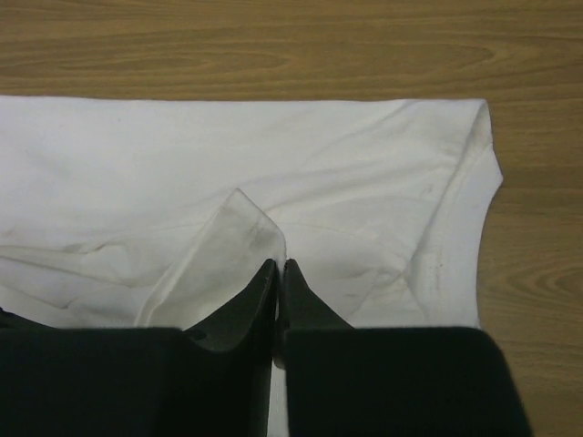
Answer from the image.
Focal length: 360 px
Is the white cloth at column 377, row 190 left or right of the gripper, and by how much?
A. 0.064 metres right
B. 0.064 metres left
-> A
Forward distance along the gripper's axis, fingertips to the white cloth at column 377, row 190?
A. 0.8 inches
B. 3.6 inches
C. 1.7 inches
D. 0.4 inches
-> B
